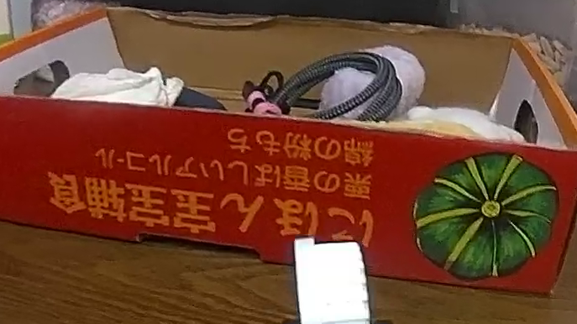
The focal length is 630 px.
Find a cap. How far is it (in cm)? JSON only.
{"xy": [333, 311], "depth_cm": 12.8}
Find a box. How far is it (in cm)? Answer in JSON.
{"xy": [252, 201], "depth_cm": 26.2}
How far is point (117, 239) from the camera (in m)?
0.285
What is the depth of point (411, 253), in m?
0.263
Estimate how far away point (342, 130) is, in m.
0.242
